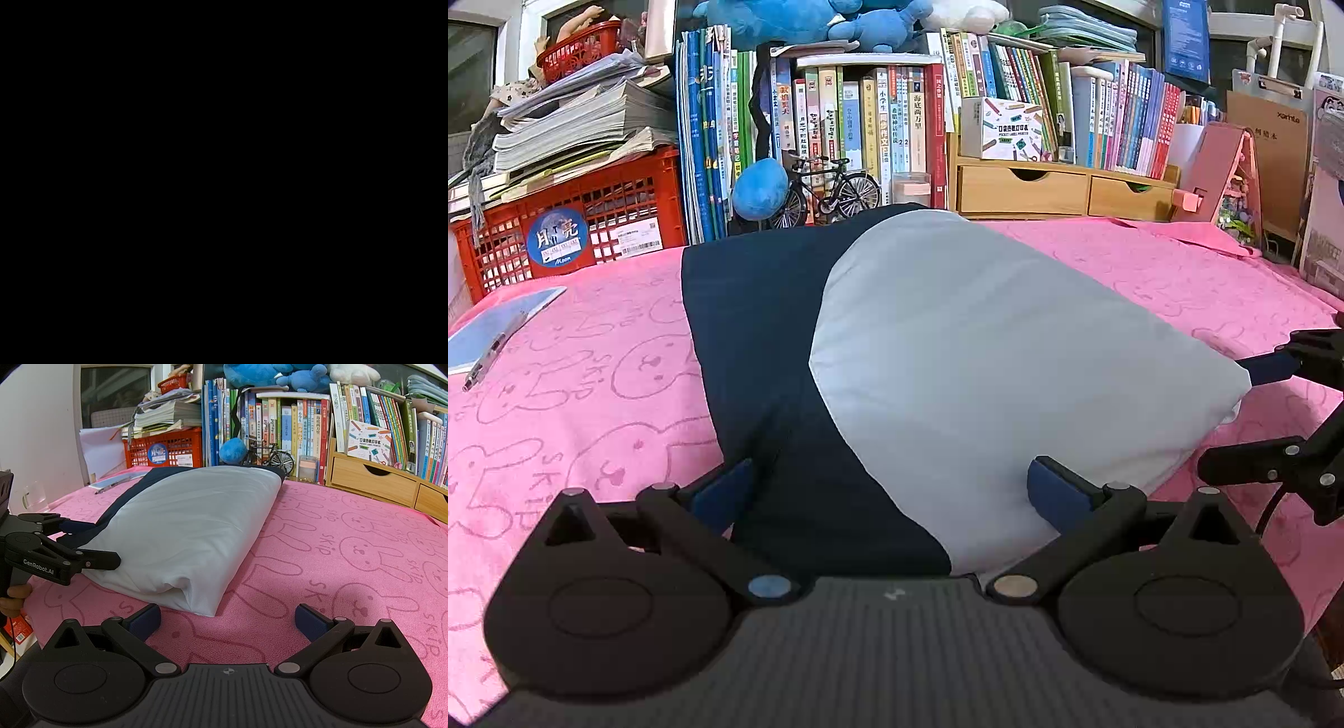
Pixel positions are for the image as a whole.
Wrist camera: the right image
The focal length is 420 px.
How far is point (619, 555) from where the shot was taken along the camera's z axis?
5.5cm

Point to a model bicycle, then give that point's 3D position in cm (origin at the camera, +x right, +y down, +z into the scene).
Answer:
(832,188), at (-8.4, -23.6, 52.6)

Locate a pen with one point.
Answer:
(491, 359)

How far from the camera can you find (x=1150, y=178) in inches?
24.44

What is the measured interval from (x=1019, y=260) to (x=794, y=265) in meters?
0.12

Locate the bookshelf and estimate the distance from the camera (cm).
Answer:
[874, 123], 51.3 cm

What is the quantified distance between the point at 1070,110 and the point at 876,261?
59.8 cm

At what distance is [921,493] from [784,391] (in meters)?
0.07

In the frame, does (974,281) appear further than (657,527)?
Yes

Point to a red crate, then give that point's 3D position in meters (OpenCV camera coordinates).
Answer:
[569,230], at (-0.411, -0.169, 0.390)

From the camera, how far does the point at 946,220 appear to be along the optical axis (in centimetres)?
25.9

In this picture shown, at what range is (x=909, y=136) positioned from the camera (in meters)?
0.53

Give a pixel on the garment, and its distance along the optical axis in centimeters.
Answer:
(980, 359), 17.0 centimeters

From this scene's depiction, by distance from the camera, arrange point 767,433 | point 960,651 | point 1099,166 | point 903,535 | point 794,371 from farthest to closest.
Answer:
point 1099,166
point 794,371
point 767,433
point 903,535
point 960,651

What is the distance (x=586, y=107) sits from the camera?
29.2 cm

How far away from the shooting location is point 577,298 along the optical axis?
1.139ft

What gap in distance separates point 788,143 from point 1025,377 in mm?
473

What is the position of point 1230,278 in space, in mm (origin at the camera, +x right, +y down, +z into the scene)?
(443, -113, 412)

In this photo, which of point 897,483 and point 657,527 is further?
point 897,483

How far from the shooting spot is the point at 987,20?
469 millimetres

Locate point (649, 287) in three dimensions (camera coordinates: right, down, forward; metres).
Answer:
(-0.237, -0.074, 0.352)

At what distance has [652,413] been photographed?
0.19 metres
